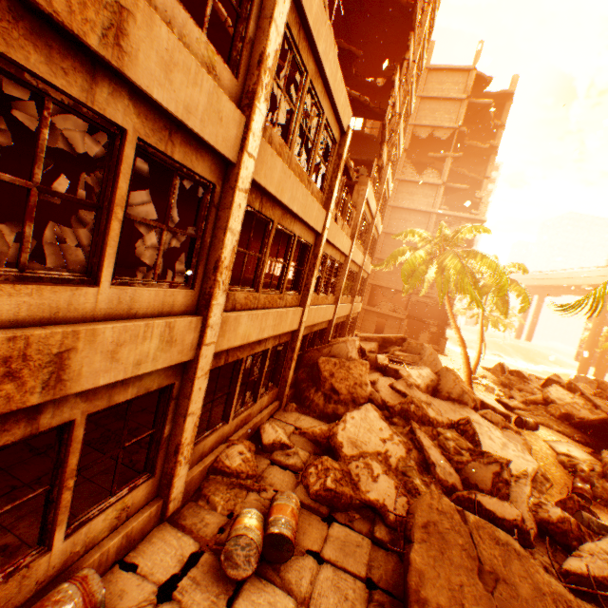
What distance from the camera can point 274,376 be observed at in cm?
979

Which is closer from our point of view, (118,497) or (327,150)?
(118,497)

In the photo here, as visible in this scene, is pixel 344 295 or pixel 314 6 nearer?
pixel 314 6

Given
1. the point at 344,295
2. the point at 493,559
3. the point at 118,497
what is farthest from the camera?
the point at 344,295

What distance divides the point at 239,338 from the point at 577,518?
8.89m

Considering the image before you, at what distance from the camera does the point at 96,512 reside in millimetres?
3908

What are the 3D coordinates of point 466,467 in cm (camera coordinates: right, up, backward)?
(399, -401, -744)

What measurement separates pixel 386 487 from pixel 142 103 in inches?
301

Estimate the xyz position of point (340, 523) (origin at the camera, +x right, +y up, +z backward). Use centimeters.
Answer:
(71, -425, -588)

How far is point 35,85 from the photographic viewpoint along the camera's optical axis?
2273 mm

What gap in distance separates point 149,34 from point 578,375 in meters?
32.9

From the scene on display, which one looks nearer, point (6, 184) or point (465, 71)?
point (6, 184)

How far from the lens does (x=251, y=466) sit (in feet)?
21.4

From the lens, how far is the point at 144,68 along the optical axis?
2834 mm

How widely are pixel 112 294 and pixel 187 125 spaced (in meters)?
2.08

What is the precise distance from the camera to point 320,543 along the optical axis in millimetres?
5410

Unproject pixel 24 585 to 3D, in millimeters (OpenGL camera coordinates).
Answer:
(-2910, -2930, -3162)

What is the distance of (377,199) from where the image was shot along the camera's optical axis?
18.4m

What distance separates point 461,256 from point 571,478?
1236cm

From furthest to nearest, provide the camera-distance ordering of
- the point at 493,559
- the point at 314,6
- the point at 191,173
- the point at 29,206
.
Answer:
the point at 314,6
the point at 493,559
the point at 191,173
the point at 29,206

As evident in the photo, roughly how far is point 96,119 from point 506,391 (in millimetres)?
23250

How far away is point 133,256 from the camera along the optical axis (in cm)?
1171

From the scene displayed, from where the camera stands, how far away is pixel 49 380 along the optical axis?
2.75m
